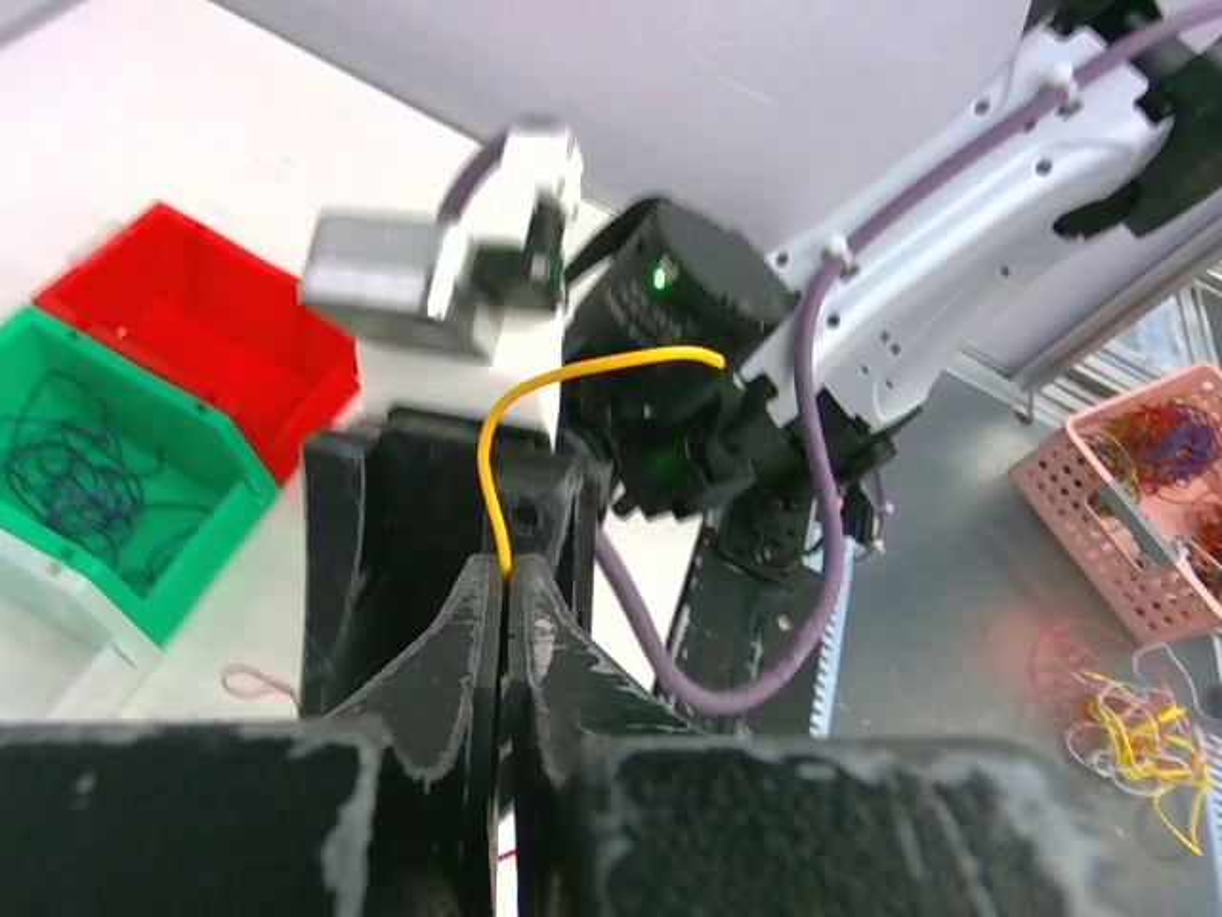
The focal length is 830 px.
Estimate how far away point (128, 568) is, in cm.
49.7
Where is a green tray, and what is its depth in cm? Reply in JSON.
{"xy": [209, 486], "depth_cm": 53.6}
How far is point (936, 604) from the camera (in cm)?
68.7
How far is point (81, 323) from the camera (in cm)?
48.9
